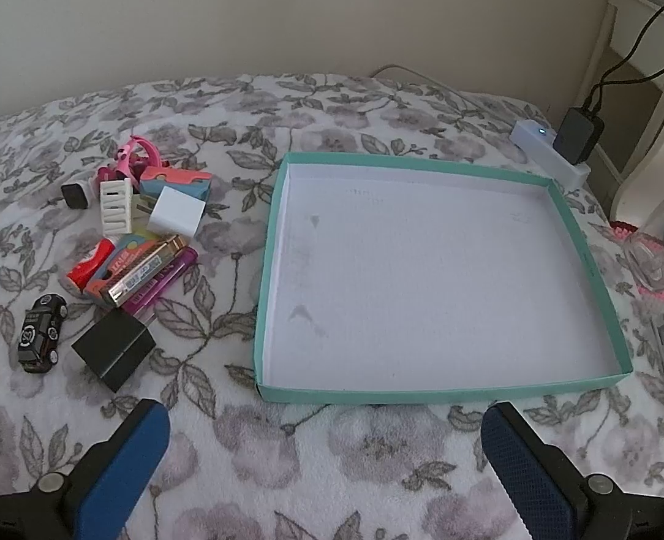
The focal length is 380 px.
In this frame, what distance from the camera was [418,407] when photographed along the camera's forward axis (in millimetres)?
241

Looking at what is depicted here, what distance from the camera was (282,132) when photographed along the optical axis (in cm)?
41.6

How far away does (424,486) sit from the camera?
206 millimetres

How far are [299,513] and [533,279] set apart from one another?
0.896 ft

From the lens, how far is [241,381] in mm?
247

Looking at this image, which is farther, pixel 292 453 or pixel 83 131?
pixel 83 131

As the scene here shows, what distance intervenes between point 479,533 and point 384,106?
1.604 feet

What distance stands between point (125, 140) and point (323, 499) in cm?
46.1

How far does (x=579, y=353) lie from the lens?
26.6 cm

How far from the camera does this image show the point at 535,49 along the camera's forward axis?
49.4cm

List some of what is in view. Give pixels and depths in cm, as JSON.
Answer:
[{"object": "empty teal-rimmed tray", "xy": [586, 252], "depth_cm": 30.3}, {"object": "power strip", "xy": [549, 147], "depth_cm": 40.8}]

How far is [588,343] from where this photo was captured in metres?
0.27

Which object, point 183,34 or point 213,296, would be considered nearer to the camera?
point 213,296

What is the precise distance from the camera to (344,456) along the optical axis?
21.9 cm

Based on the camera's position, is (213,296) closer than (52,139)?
Yes

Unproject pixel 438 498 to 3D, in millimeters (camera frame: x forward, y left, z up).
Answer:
(202, -69, -144)

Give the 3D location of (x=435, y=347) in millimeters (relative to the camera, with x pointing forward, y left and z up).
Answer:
(267, -77, -56)

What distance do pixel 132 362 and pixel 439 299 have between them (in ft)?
0.78
